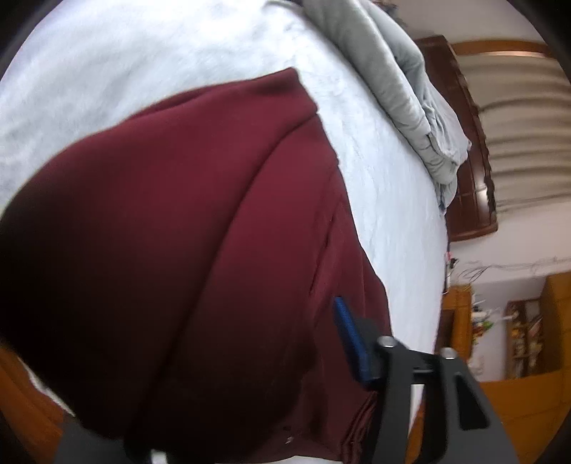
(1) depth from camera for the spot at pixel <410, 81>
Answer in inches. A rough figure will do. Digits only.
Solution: 23
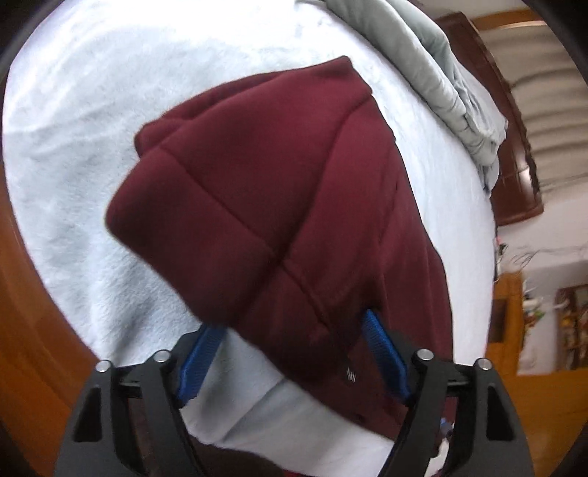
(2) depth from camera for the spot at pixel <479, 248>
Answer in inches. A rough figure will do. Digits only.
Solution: 24
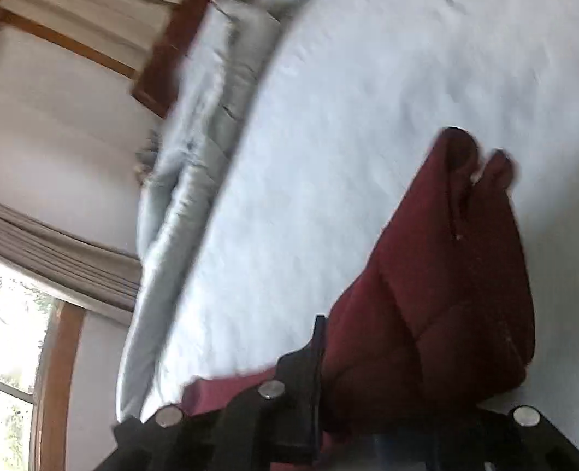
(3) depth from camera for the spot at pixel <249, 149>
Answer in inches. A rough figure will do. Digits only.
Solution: 38
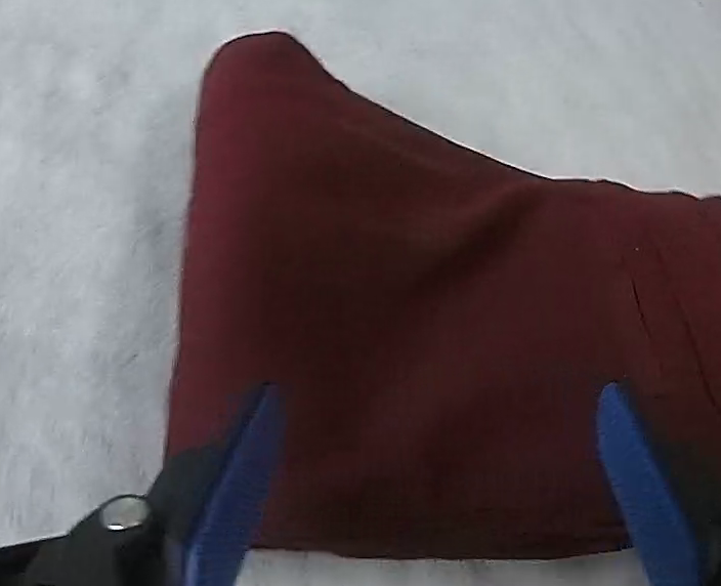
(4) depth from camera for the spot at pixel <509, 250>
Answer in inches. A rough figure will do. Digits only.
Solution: 10
